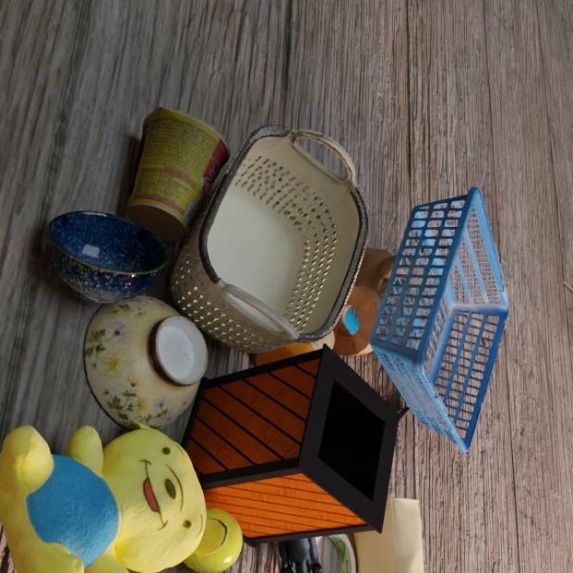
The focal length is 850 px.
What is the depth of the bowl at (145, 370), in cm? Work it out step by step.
Edge pixels: (145, 295), (145, 426)
Physical size ~ 13.1 cm
Size in the image = 426 - 295 = 131 px
Distance = focal length * physical size / size in the image = 850 * 13.1 / 131 = 85.0 cm
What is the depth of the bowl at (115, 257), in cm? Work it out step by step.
Edge pixels: (47, 254), (168, 254)
Physical size ~ 11.6 cm
Size in the image = 168 - 47 = 121 px
Distance = focal length * physical size / size in the image = 850 * 11.6 / 121 = 81.5 cm
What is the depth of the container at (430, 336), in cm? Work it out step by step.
Edge pixels: (480, 191), (413, 413)
Physical size ~ 32.3 cm
Size in the image = sqrt((480 - 413)**2 + (413 - 191)**2) = 232 px
Distance = focal length * physical size / size in the image = 850 * 32.3 / 232 = 118.3 cm
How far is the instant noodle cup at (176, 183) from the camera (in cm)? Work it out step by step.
Edge pixels: (196, 118), (137, 223)
Physical size ~ 13.0 cm
Size in the image = sqrt((196 - 137)**2 + (223 - 118)**2) = 120 px
Distance = focal length * physical size / size in the image = 850 * 13.0 / 120 = 92.1 cm
